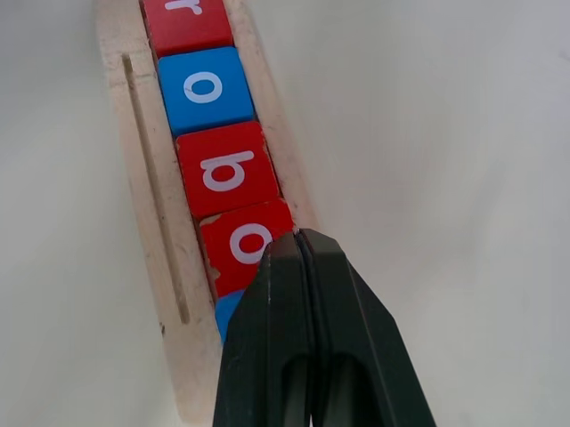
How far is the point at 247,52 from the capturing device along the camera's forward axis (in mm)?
134

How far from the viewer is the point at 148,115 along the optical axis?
0.125 metres

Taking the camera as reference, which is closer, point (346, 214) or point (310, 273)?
point (310, 273)

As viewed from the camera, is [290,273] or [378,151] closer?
[290,273]

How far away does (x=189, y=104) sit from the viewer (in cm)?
12.2

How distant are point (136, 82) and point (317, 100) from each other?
6.8 centimetres

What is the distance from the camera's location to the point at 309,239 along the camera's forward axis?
85 mm

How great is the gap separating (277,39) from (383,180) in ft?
0.230

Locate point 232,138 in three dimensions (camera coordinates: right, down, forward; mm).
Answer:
(-17, -26, 120)

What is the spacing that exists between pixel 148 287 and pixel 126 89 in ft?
0.238

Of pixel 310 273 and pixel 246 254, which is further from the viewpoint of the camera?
pixel 246 254

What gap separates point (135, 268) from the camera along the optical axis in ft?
0.372

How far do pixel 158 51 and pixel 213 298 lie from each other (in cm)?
9.2

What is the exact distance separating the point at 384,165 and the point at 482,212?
40 millimetres

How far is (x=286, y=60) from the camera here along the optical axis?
13.7 centimetres

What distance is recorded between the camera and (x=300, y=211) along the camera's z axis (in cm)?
12.0

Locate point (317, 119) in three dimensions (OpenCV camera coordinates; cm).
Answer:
(1.4, -3.5, 13.1)

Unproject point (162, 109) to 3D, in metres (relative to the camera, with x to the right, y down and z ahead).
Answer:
(-0.042, -0.037, 0.125)

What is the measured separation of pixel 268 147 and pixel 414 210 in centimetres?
5.7

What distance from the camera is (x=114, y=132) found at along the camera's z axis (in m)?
0.124

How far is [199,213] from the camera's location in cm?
11.0
